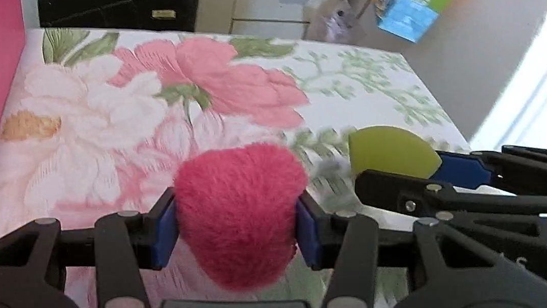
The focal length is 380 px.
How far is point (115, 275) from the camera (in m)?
0.07
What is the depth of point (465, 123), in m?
0.64
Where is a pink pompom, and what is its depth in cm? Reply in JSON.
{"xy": [239, 212], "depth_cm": 12.7}
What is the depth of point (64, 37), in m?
0.32
